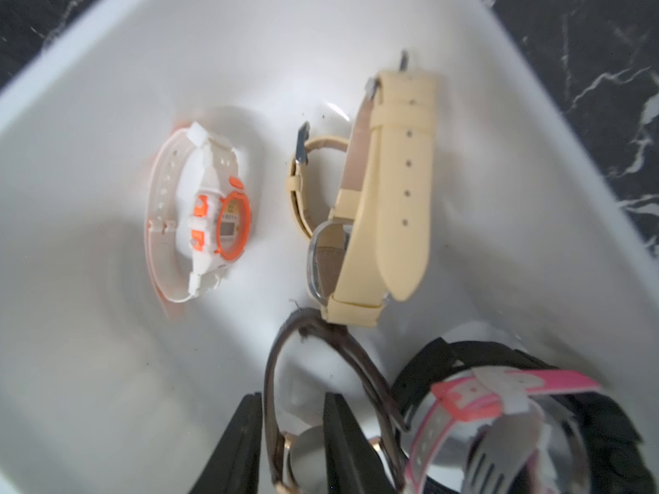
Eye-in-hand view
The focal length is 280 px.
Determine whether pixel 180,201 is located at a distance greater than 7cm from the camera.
Yes.
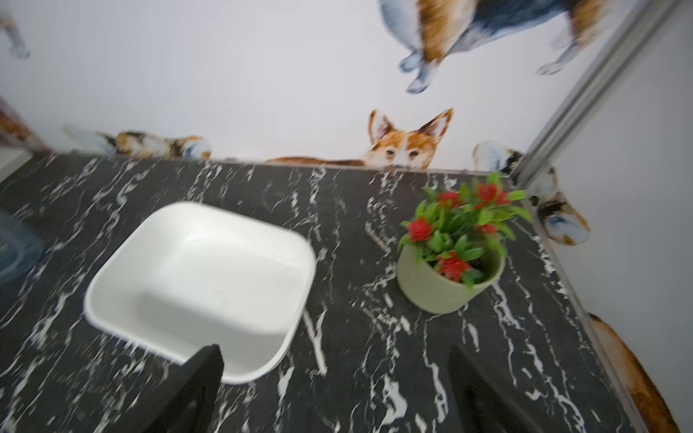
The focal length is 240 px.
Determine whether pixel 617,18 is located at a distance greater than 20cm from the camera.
Yes.
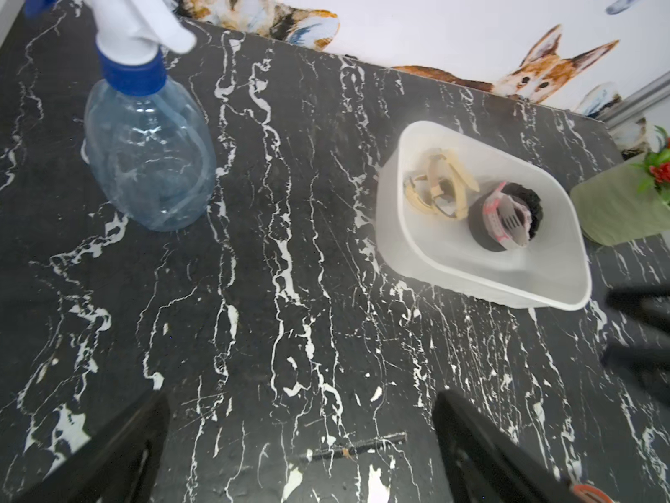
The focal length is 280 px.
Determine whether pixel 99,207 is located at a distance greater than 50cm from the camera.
No.
